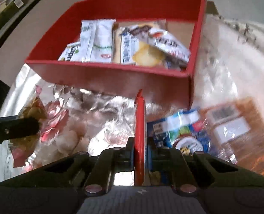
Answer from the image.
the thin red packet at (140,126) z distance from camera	0.117 m.
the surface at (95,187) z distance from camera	0.057 m.
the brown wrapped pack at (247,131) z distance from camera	0.136 m.
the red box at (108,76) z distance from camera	0.177 m.
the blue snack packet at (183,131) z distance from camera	0.163 m.
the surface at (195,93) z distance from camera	0.189 m.
